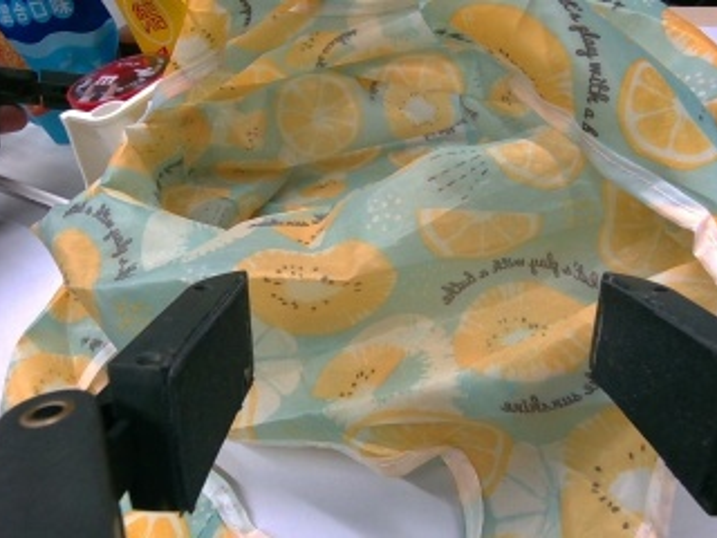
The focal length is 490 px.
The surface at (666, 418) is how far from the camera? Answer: ~77 millimetres
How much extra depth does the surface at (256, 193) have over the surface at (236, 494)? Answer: ~100 millimetres
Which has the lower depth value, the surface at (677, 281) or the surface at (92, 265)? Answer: The surface at (677, 281)
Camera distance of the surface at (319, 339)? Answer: ~160 millimetres
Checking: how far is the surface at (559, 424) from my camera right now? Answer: ~134 millimetres
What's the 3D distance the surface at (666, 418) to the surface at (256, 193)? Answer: ~239 millimetres
